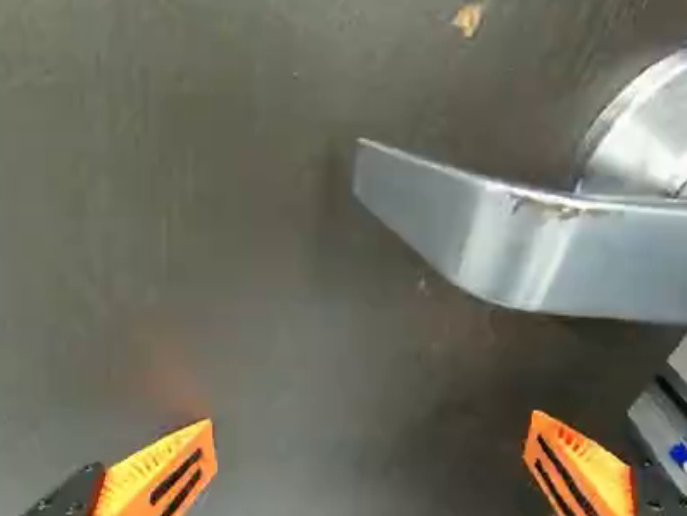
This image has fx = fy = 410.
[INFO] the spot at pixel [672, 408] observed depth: 53.4cm.
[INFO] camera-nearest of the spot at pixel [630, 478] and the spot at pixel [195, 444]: The spot at pixel [630, 478].
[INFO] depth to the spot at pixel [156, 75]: 13.3cm.
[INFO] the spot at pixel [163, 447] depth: 14.4cm.
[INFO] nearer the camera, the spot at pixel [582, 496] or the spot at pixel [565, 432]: The spot at pixel [582, 496].
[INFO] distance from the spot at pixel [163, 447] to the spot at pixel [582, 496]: 14.8cm.
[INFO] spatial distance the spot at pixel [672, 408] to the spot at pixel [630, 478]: 58.1cm.
